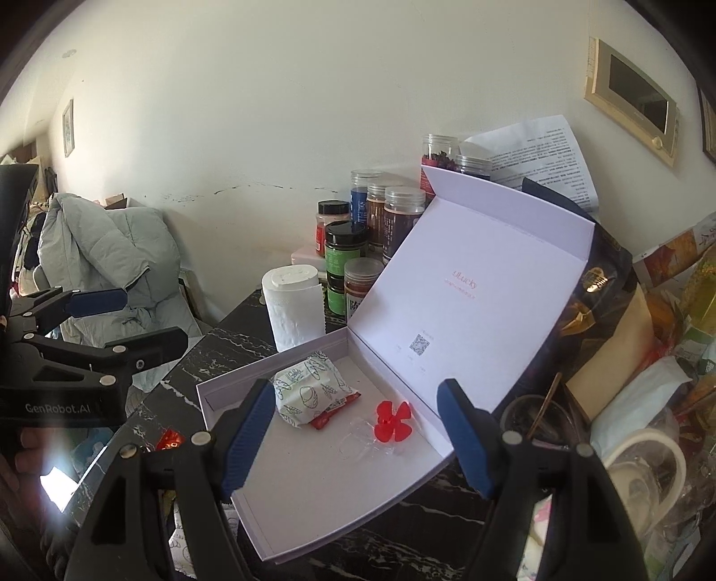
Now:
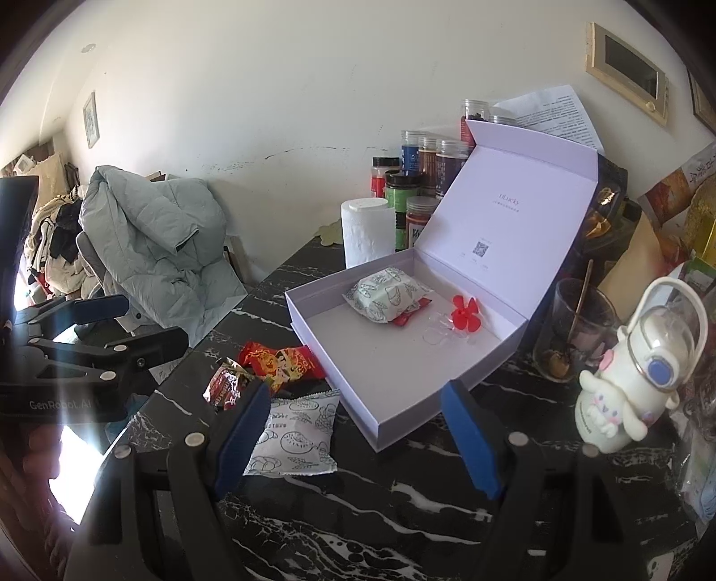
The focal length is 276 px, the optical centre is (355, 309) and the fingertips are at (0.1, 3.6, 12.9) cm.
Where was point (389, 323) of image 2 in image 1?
[305, 426]
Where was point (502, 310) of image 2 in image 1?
[436, 424]
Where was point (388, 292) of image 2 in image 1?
[302, 395]
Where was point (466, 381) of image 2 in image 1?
[382, 506]
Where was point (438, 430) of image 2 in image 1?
[341, 550]
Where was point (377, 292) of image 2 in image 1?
[290, 393]
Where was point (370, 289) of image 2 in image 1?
[284, 388]
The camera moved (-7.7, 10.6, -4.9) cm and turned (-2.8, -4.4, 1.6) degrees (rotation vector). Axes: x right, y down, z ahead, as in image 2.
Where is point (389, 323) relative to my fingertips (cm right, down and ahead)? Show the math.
In image 1: (305, 426)
Lens distortion: too large to triangulate
Estimated depth ≈ 37.8 cm
Right of the camera = (x - centre x) × depth / focal length = (389 - 355) × 37.8 / 276 = 4.7 cm
Down from the camera = (y - centre y) × depth / focal length = (323 - 309) × 37.8 / 276 = 1.9 cm
From the fingertips = (right, down, depth) - fingertips = (4.7, 1.9, 37.8) - (0.1, 3.6, 12.9) = (4.6, -1.7, 24.9) cm
Would the fingertips close on that exact spot? no
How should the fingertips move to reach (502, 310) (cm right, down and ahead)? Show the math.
In image 1: (436, 424)
Lens distortion: too large to triangulate
Estimated depth ≈ 31.8 cm
Right of the camera ≈ 18.8 cm
Down from the camera ≈ 0.2 cm
From the fingertips = (right, down, depth) - fingertips = (18.8, 0.2, 31.8) - (0.1, 3.6, 12.9) = (18.7, -3.4, 18.9) cm
Would the fingertips close on that exact spot? no
